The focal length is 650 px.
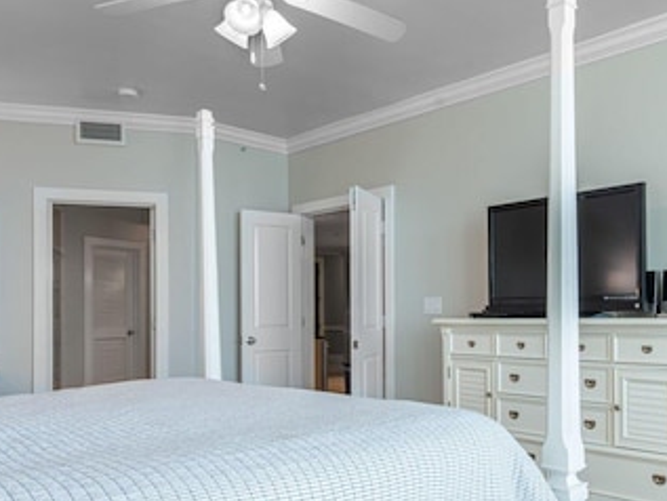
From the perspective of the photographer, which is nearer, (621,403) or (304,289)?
(621,403)

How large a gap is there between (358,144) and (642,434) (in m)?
3.11

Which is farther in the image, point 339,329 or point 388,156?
point 339,329

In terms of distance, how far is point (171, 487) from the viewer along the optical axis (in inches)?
38.7

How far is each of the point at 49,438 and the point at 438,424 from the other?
31.1 inches

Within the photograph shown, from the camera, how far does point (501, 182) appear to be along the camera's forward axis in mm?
3946

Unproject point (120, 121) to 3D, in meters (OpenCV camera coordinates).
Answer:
(-1.46, -0.89, 5.09)

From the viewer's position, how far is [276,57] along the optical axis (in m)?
2.91

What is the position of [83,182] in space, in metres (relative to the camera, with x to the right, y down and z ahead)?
(-1.72, -0.45, 5.06)

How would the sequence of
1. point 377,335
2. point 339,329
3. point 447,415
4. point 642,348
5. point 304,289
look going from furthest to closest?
1. point 339,329
2. point 304,289
3. point 377,335
4. point 642,348
5. point 447,415

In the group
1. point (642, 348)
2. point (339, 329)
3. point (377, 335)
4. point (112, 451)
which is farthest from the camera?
point (339, 329)

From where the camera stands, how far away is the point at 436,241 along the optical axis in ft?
14.3

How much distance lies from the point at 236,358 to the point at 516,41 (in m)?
3.20

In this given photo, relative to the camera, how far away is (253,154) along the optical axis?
5.57 meters

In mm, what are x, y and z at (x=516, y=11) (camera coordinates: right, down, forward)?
(901, -1146, 3193)

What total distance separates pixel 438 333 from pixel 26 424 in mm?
3073

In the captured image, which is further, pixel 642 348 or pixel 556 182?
pixel 642 348

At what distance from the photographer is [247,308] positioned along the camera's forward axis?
5.25 meters

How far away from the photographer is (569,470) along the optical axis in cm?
159

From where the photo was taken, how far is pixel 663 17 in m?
3.12

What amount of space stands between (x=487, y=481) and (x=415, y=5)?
2.50 m

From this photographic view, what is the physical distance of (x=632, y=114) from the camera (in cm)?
328

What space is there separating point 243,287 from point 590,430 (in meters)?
3.13
